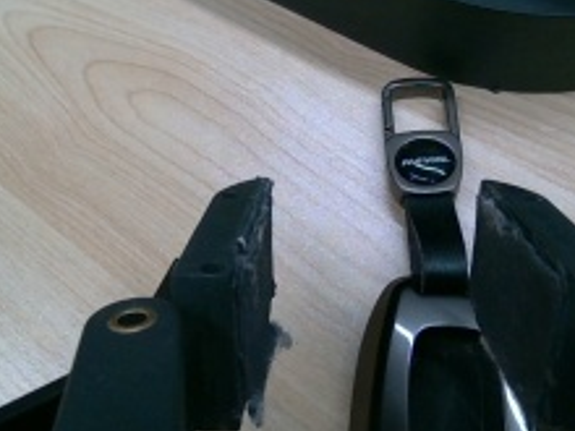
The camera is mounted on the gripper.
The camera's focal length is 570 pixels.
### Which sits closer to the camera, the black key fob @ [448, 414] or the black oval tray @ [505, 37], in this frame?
The black key fob.

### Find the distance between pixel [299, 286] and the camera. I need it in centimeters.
14.4 cm.

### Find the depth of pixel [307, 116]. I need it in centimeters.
17.0 cm.

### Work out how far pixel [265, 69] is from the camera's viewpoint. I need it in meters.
0.181 m.

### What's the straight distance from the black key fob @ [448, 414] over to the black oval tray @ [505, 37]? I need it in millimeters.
98 mm.

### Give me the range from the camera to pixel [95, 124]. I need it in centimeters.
17.8 cm.

